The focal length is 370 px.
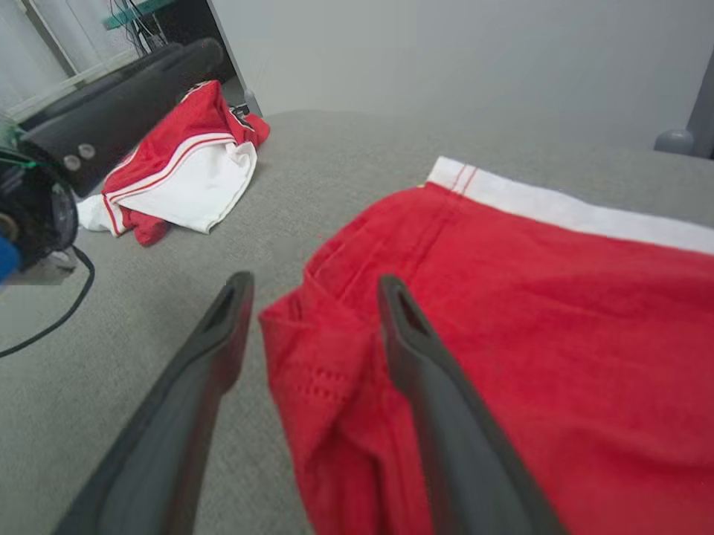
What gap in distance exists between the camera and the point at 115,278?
288 millimetres

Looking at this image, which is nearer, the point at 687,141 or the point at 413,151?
the point at 413,151

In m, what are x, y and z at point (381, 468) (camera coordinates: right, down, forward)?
(0.009, 0.077, 0.141)

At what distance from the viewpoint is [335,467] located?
0.462ft

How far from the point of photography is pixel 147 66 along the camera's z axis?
4.74 inches

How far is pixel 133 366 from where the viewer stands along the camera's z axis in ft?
0.705

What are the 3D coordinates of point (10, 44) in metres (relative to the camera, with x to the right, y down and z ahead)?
(-1.510, -0.981, 1.350)

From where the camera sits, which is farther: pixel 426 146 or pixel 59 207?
pixel 426 146

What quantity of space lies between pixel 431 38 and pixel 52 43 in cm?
184.6

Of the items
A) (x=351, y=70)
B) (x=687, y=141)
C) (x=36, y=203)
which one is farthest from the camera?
(x=351, y=70)

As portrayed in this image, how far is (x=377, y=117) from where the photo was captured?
1.363 feet

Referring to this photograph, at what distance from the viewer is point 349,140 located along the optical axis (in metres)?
0.374

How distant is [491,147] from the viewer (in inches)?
12.24

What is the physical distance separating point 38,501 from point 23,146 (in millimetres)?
193

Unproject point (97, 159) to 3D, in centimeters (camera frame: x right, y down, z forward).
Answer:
(-8.6, -3.6, 11.0)

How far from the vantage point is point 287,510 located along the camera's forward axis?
14.2cm

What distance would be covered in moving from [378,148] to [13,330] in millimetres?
366

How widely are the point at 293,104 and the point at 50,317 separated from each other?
0.801 meters

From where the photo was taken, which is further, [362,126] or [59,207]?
[362,126]

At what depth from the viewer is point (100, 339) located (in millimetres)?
240

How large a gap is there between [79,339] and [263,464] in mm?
190

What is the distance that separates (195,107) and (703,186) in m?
0.433

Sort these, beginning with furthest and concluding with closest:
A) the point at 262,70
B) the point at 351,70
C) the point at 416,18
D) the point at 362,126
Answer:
the point at 262,70 > the point at 351,70 > the point at 416,18 > the point at 362,126
